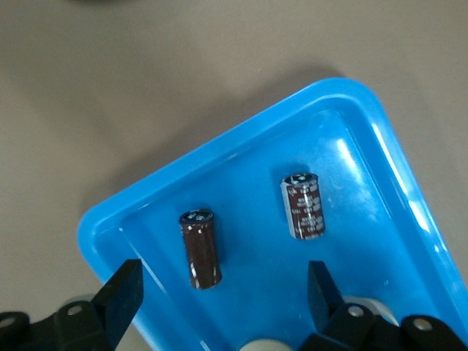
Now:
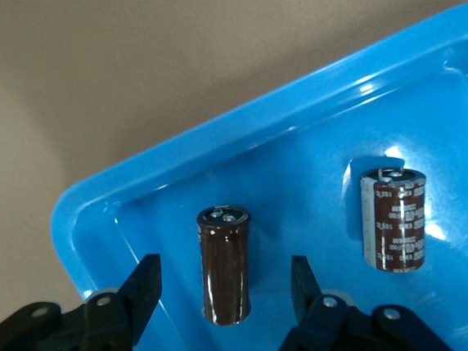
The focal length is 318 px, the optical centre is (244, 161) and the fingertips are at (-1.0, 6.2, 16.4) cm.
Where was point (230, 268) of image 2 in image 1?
[205, 251]
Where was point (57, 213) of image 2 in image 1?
[81, 229]
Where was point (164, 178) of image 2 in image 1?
[152, 197]
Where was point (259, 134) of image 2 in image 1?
[213, 162]
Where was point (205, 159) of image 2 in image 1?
[178, 182]
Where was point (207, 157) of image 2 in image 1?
[180, 181]
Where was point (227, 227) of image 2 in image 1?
[199, 224]
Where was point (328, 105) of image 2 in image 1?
[254, 140]
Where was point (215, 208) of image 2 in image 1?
[190, 212]
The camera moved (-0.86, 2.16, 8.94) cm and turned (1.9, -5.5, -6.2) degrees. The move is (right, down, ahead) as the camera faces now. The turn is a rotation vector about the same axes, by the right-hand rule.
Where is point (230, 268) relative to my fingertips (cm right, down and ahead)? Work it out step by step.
Match in image 1: (205, 251)
Lens distortion: small, but there's too little parallax to triangulate reliably
Estimated depth ≈ 17.0 cm
Right of the camera = (x − centre x) × depth / focal length = (230 − 244) × 17.0 / 318 = -0.7 cm
Down from the camera = (y − centre y) × depth / focal length = (268 − 161) × 17.0 / 318 = 5.7 cm
Offset = (right, down, depth) − fingertips = (-0.7, 5.7, 17.0) − (-1.0, 6.2, 16.4) = (0.3, -0.5, 0.6) cm
Between the fingers? maybe
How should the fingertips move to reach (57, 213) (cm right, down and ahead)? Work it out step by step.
Match in image 1: (81, 229)
Lens distortion: small
With the camera's turn undone = (81, 229) rotated by (-1.9, 5.5, 6.2) degrees = (110, 221)
Parallax in x = 110 − 57 = 53 px
Pixels from centre = 110 − 244 = -134 px
Depth = (focal length × move right − pixels from centre × move ahead) / parallax = (318 × (-0.86) − (-134) × 8.94) / 53 = (-273.48 − (-1197.96)) / 53 = 924.48 / 53 = 17.4 cm
Right of the camera = (x − centre x) × depth / focal length = (57 − 244) × 17.4 / 318 = -10.2 cm
Down from the camera = (y − centre y) × depth / focal length = (213 − 161) × 17.4 / 318 = 2.8 cm
Offset = (right, down, depth) − fingertips = (-10.2, 2.8, 17.4) − (-1.0, 6.2, 16.4) = (-9.2, -3.4, 1.0) cm
Between the fingers? no
